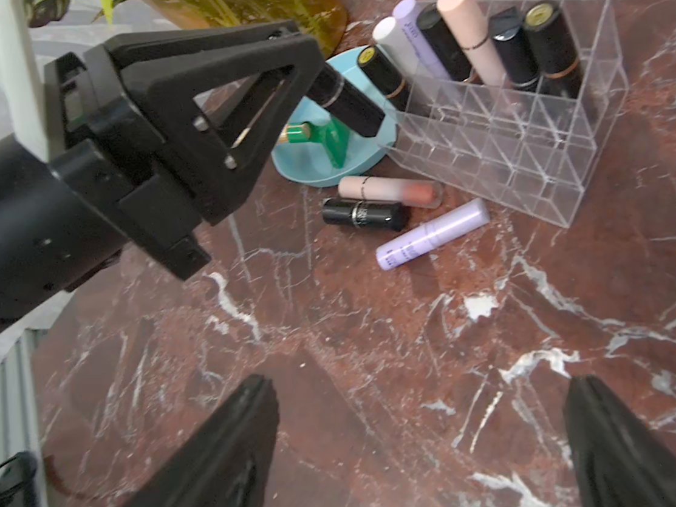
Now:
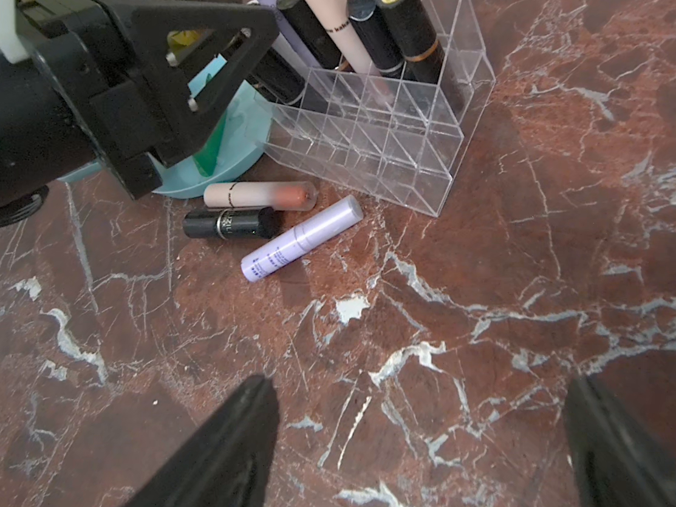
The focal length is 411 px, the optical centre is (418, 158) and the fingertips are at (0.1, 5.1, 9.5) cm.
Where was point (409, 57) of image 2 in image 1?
[548, 74]
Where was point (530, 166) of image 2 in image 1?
[673, 182]
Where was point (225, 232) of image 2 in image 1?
[360, 222]
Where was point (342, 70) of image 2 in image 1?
[471, 82]
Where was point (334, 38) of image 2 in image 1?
[468, 54]
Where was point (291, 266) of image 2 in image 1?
[420, 259]
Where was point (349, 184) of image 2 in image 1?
[473, 189]
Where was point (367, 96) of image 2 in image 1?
[495, 106]
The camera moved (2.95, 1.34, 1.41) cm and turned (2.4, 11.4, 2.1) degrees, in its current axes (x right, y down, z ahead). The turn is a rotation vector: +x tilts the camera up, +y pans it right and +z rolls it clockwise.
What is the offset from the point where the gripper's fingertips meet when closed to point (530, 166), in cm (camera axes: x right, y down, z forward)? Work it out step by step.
Match in image 1: (673, 182)
Lens distortion: small
With the camera's turn undone = (673, 182) rotated by (-2.4, -11.4, -2.1) degrees = (572, 189)
Parallax in x = 572 - 530 = 42 px
Pixels from centre = 572 - 418 = 154 px
Depth = (focal length · move right - pixels from centre · move ahead) / parallax = (411 · 2.95 - 154 · 1.41) / 42 = (1212.45 - 217.14) / 42 = 995.31 / 42 = 23.7 cm
Right of the camera = (x - centre x) · depth / focal length = (530 - 418) · 23.7 / 411 = 6.5 cm
Down from the camera = (y - centre y) · depth / focal length = (166 - 158) · 23.7 / 411 = 0.5 cm
Offset = (right, down, depth) - fingertips = (6.5, 0.5, 23.7) - (0.1, 5.1, 9.5) = (6.4, -4.6, 14.2) cm
Would the fingertips close on that exact spot? no
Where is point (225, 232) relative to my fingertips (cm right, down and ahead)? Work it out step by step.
Match in image 1: (360, 222)
Lens distortion: small
With the camera's turn undone = (360, 222) rotated by (-2.4, -11.4, -2.1) degrees = (275, 247)
Parallax in x = 275 - 225 = 50 px
Pixels from centre = 275 - 418 = -143 px
Depth = (focal length · move right - pixels from centre · move ahead) / parallax = (411 · 2.95 - (-143) · 1.41) / 50 = (1212.45 - (-201.63)) / 50 = 1414.08 / 50 = 28.3 cm
Right of the camera ≈ -13.2 cm
Down from the camera ≈ 4.8 cm
Offset = (right, down, depth) - fingertips = (-13.2, 4.8, 28.3) - (0.1, 5.1, 9.5) = (-13.3, -0.3, 18.8) cm
Would the fingertips close on that exact spot? no
